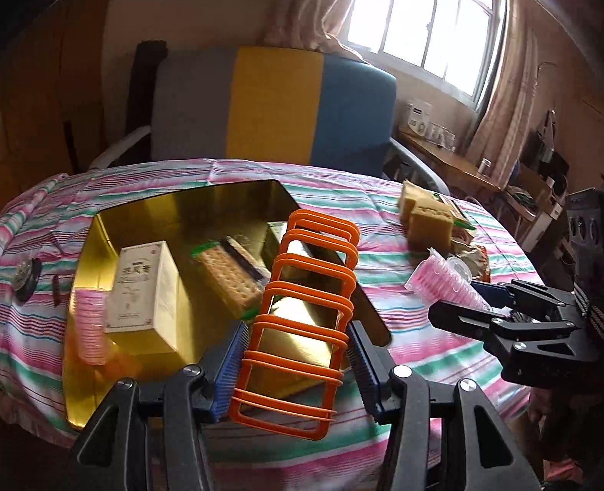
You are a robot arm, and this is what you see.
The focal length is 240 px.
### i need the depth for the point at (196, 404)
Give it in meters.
Approximately 0.058 m.

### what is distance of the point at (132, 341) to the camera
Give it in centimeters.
Approximately 14.3 cm.

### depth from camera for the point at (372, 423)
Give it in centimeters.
Approximately 15.4 cm.

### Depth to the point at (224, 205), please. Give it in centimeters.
Approximately 31.9 cm.

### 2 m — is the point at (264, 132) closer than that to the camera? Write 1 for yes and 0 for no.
1

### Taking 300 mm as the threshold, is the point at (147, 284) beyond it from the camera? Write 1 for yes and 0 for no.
0

